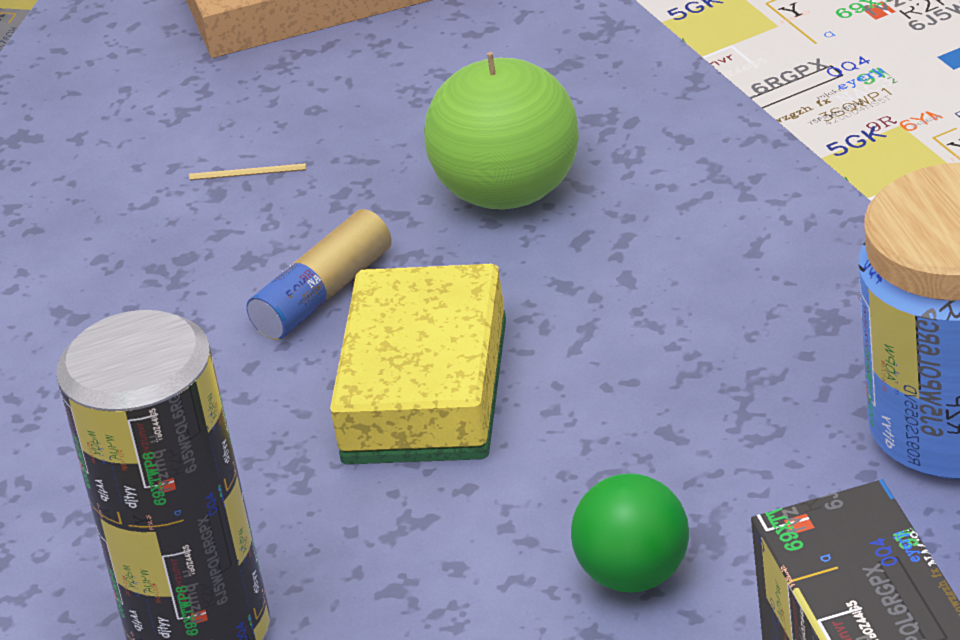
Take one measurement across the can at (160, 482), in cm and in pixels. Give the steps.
True size ≈ 5.2 cm
Endpoints: (89, 499), (236, 466)
Size in the image = sqrt((236 - 89)^2 + (499 - 466)^2) = 151 px
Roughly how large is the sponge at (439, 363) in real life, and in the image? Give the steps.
True size ≈ 6.6 cm
Endpoints: (338, 367), (500, 361)
Size in the image = sqrt((500 - 338)^2 + (367 - 361)^2) = 162 px
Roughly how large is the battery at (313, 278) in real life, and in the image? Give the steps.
True size ≈ 7.3 cm
Endpoints: (255, 327), (382, 221)
Size in the image = sqrt((382 - 255)^2 + (327 - 221)^2) = 165 px
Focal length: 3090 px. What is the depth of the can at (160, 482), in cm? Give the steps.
Depth = focal length * true size / size in the image = 3090 * 5.2 / 151 = 106.4 cm
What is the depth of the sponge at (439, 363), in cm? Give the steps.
Depth = focal length * true size / size in the image = 3090 * 6.6 / 162 = 125.9 cm
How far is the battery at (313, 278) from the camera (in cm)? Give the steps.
Depth = focal length * true size / size in the image = 3090 * 7.3 / 165 = 136.7 cm
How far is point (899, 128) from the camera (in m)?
1.334
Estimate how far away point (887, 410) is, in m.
1.142
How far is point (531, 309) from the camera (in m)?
1.265
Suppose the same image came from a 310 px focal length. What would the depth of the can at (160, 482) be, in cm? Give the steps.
Depth = focal length * true size / size in the image = 310 * 5.2 / 151 = 10.7 cm
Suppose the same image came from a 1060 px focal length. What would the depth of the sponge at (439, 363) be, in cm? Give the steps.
Depth = focal length * true size / size in the image = 1060 * 6.6 / 162 = 43.2 cm
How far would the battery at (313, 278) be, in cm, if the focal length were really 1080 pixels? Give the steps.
Depth = focal length * true size / size in the image = 1080 * 7.3 / 165 = 47.8 cm
